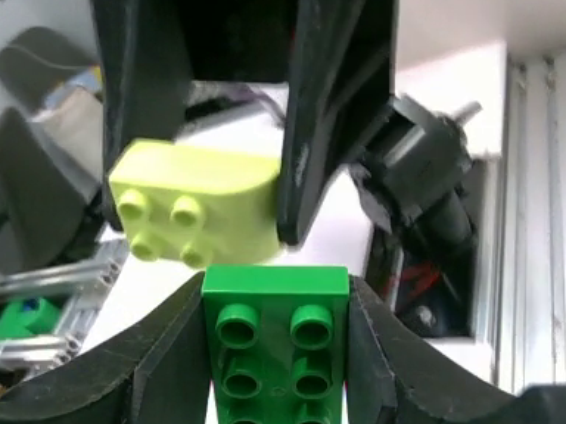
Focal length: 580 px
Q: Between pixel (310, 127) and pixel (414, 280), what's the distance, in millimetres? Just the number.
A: 368
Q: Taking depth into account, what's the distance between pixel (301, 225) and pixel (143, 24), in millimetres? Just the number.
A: 79
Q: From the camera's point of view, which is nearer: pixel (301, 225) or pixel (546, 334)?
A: pixel (301, 225)
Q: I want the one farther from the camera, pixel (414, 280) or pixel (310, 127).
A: pixel (414, 280)
